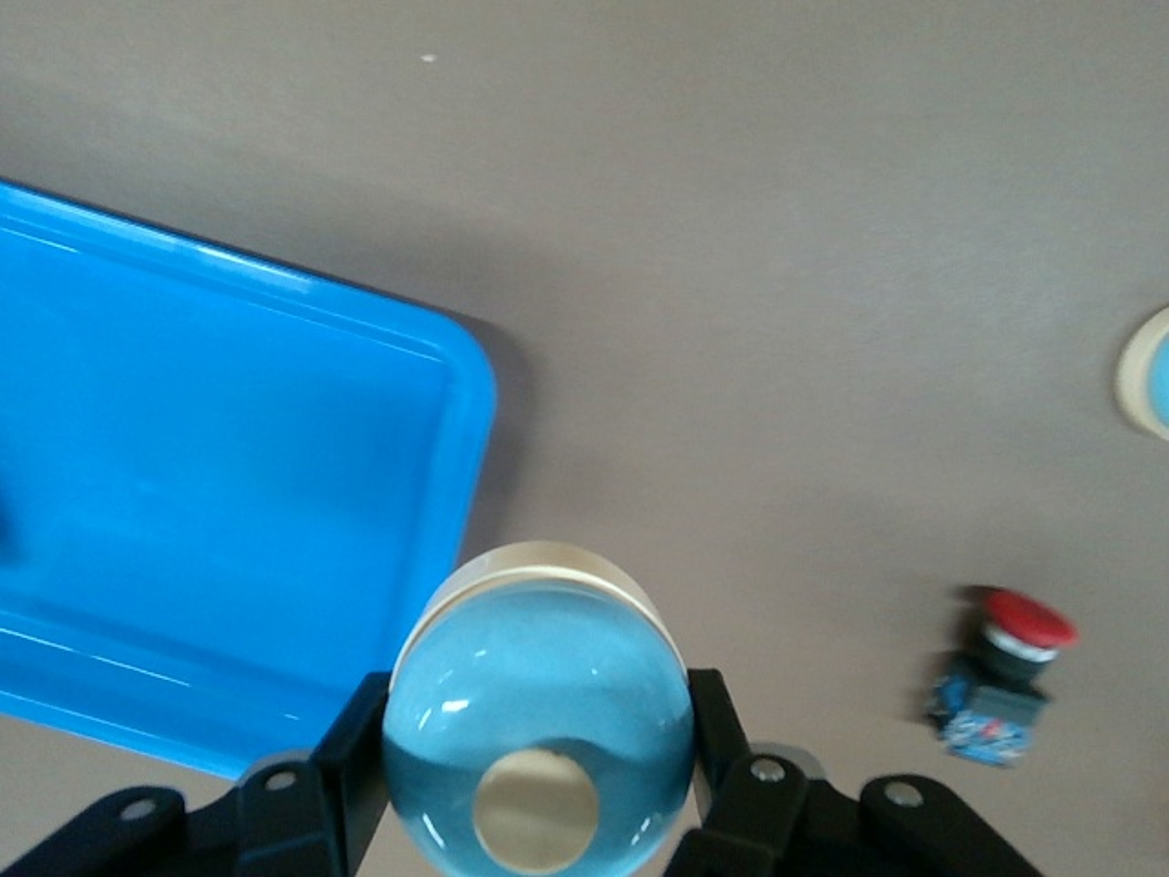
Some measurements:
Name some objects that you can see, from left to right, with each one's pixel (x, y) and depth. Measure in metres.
1. blue plastic tray: [232, 486], 0.354 m
2. white and blue round object: [537, 718], 0.115 m
3. small bottle with red cap: [987, 704], 0.326 m

